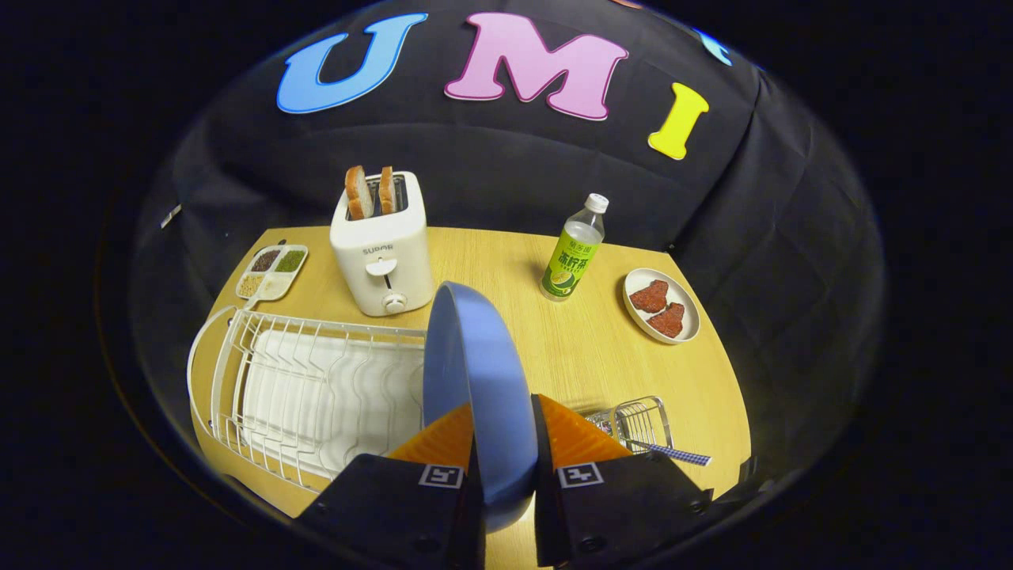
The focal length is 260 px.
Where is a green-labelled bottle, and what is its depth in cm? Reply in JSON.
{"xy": [571, 252], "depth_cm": 35.2}
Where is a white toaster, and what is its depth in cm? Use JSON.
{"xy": [381, 253], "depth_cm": 25.1}
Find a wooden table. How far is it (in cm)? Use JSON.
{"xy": [586, 348], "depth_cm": 38.1}
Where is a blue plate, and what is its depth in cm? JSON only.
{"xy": [475, 372], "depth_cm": 9.9}
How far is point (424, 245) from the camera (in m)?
0.288
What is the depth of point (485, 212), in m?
0.578
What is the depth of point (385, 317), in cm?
34.3
